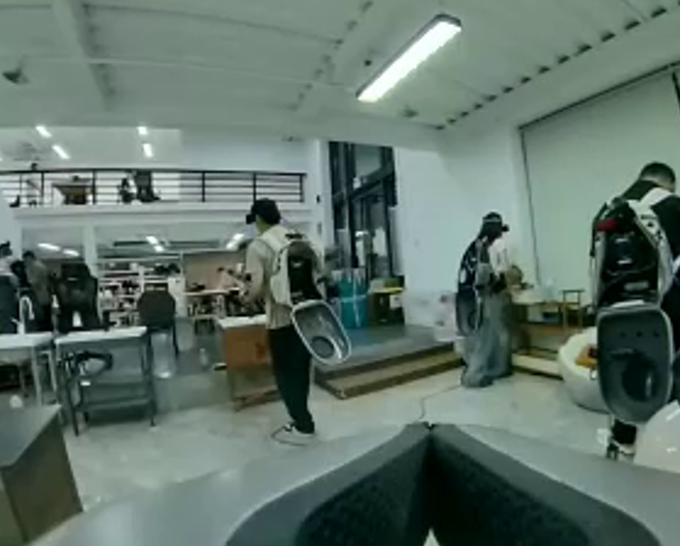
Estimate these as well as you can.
Between point (491, 191) and point (435, 315), what's closest to the camera?
=> point (491, 191)
Between point (286, 374) and point (349, 157), what's closest to the camera?
=> point (286, 374)
Between point (498, 154) and point (391, 279), what's closest to the camera?
=> point (498, 154)
distance from point (491, 191) to point (498, 154)?
=> 0.43 m
the depth at point (349, 130)?
=> 3.98 m
How much distance lies between point (286, 374) and point (435, 315), point to point?
=> 2.94 m
